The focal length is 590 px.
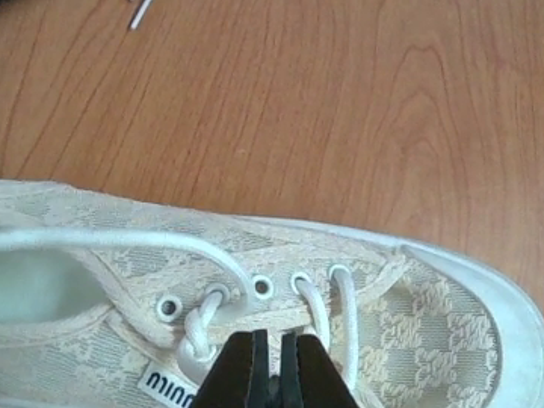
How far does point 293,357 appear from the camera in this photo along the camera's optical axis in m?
0.09

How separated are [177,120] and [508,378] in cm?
17.6

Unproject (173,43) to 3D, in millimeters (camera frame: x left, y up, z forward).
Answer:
(50, 81, 292)

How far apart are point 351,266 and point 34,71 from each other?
0.17 m

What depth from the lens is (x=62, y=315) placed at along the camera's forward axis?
7.44 inches

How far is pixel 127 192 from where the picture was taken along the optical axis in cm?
26.3

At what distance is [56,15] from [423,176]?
0.651 feet

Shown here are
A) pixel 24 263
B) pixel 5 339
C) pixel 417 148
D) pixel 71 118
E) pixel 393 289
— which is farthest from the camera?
pixel 417 148

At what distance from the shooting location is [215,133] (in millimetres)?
280

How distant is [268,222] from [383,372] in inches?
2.78

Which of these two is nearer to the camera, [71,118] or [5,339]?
[5,339]

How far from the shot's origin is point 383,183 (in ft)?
0.94

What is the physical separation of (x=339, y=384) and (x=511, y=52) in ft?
0.99

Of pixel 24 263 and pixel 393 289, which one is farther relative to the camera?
pixel 393 289

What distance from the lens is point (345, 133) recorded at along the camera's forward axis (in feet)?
0.96

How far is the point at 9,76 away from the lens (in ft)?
0.89

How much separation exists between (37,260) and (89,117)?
0.311ft

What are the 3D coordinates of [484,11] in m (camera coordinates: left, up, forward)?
(-0.123, 0.112, 0.334)

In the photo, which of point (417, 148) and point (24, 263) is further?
point (417, 148)

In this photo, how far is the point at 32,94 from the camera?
0.887 ft

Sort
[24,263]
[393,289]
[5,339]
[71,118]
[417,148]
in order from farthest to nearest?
[417,148]
[71,118]
[393,289]
[24,263]
[5,339]

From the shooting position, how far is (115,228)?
7.63 inches

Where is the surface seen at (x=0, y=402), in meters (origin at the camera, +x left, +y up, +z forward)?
(0.086, -0.063, 0.192)
